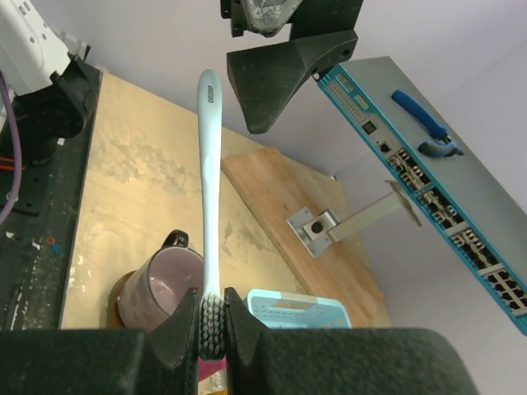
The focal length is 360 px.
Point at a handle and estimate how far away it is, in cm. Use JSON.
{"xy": [402, 98], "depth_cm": 55.1}
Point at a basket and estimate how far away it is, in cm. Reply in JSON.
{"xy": [285, 310], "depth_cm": 55.1}
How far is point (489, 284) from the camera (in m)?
0.47
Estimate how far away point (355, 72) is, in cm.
51.1
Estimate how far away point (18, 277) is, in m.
0.40
